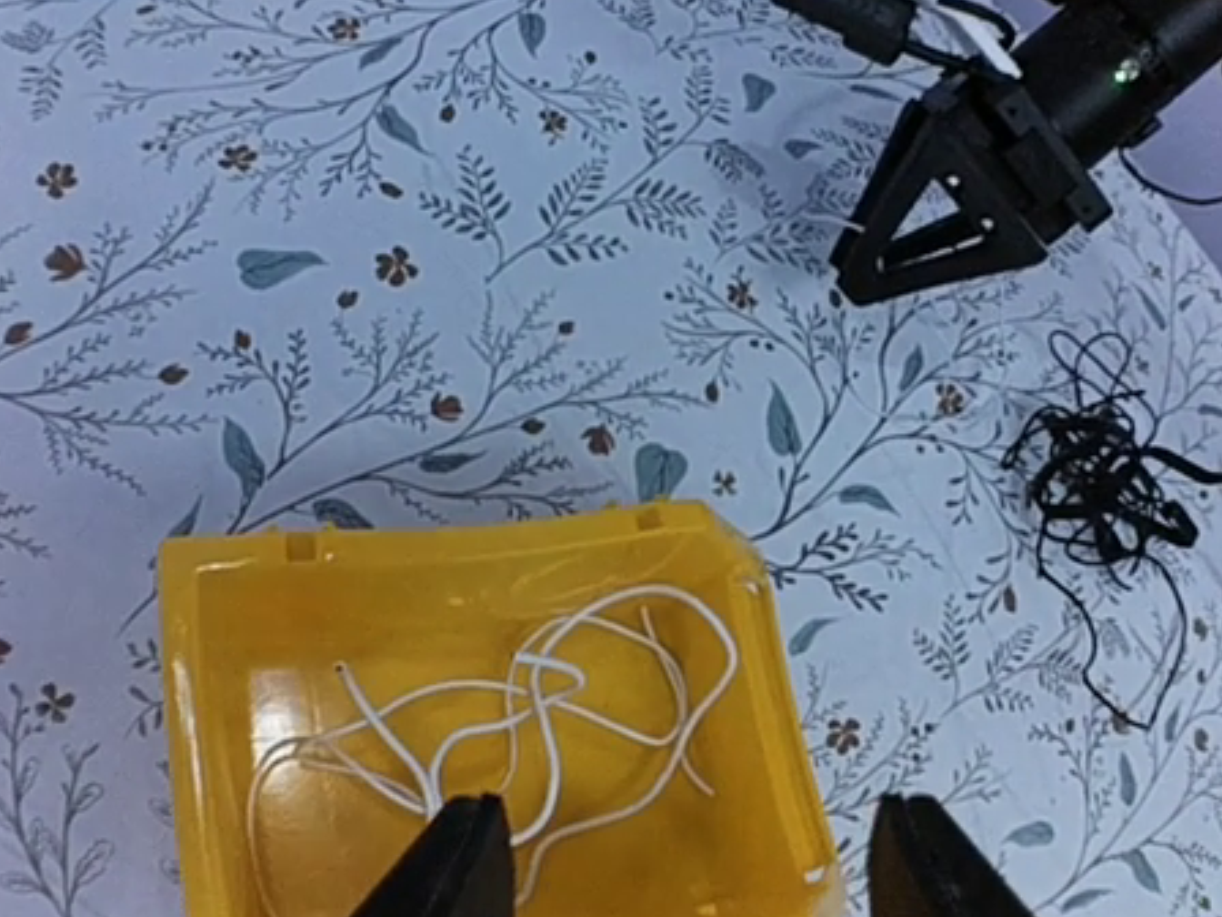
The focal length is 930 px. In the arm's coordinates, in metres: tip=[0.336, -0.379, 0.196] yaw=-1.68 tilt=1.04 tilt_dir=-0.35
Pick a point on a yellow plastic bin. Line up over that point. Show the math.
Yellow plastic bin: pixel (707, 891)
Where the gripper would land: (445, 852)
Offset right in the image: about 0.082 m
Offset up in the image: about -0.008 m
Image right, in the arm's axes = (cos(yaw), sin(yaw)) = (cos(-1.68), sin(-1.68)) = (-0.109, -0.994)
Image up, in the arm's axes = (-sin(yaw), cos(yaw)) = (0.994, -0.109)
Move = offset right * image right + offset up * image up = 0.082 * (-0.109, -0.994) + (-0.008) * (0.994, -0.109) = (-0.017, -0.081) m
Goal = tip + move = (0.336, -0.379) + (-0.017, -0.081) = (0.319, -0.460) m
Distance to move = sqrt((-0.017)^2 + (-0.081)^2) = 0.083 m
Lined up before the move (within 0.02 m)? 0.083 >= 0.02, so no
